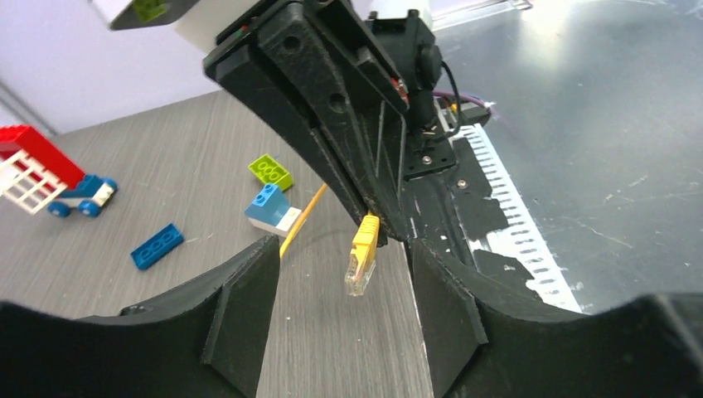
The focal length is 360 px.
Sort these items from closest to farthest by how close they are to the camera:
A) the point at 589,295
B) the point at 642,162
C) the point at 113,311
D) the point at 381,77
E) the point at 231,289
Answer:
the point at 231,289 < the point at 381,77 < the point at 589,295 < the point at 642,162 < the point at 113,311

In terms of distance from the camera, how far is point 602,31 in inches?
21.21

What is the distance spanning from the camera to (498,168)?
414 mm

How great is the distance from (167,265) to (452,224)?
347 mm

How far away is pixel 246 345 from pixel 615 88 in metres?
0.543

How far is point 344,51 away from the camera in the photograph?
173 millimetres

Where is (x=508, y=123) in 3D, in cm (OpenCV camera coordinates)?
(20.3, -10.1, 46.0)

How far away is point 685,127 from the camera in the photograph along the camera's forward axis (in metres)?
0.389

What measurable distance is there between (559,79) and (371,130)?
16.57 inches

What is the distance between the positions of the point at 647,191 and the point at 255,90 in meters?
0.386

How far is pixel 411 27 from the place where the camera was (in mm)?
373

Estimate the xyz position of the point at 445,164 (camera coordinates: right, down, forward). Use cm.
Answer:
(11.4, -4.4, 43.1)

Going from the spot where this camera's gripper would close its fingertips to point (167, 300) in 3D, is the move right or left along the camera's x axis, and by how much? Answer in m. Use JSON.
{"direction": "left", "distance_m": 0.039}

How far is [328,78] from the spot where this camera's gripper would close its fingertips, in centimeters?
7.4

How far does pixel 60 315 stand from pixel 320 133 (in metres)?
0.459

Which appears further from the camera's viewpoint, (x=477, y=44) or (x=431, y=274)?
(x=477, y=44)

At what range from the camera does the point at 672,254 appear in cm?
30.6

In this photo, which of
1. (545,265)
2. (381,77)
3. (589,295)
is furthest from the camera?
(545,265)

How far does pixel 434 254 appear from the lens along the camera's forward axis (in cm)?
11.8

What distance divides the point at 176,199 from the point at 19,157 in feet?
0.637

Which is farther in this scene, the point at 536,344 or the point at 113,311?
the point at 113,311

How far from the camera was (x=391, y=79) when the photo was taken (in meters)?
0.206

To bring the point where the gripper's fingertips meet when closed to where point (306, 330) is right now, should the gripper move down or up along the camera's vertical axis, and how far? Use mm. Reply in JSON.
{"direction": "down", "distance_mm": 107}

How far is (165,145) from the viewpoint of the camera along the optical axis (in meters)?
0.632

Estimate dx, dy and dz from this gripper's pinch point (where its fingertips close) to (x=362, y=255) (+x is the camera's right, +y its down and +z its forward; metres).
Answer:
(0.008, 0.006, 0.011)

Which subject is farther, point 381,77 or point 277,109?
point 381,77

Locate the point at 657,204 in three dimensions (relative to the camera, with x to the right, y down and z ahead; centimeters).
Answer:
(29.3, 0.3, 33.9)
